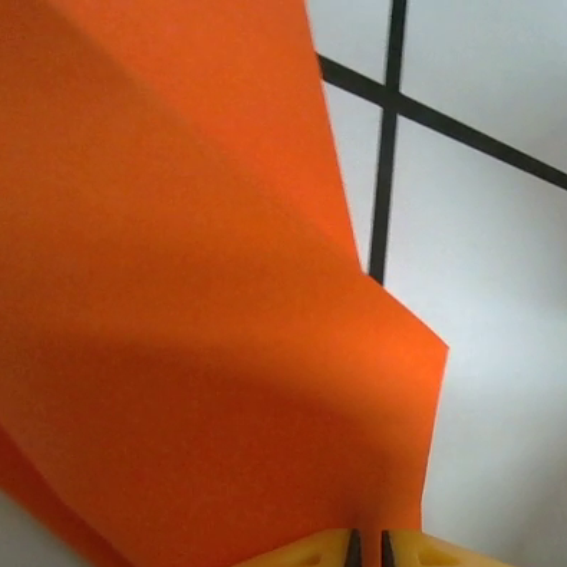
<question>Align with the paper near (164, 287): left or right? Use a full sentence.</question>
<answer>To grasp the paper near (164, 287), the jaws have to slide left.</answer>
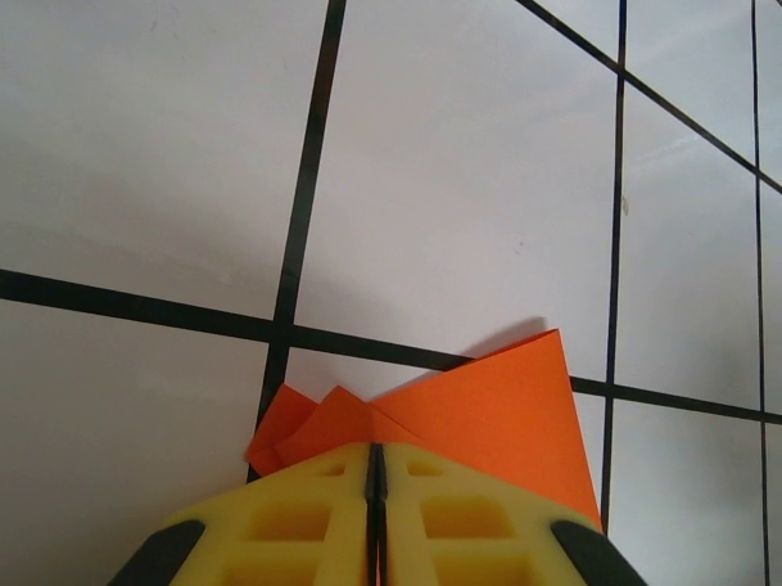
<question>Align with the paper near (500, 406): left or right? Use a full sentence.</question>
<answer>To grasp the paper near (500, 406), the jaws have to slide right.</answer>
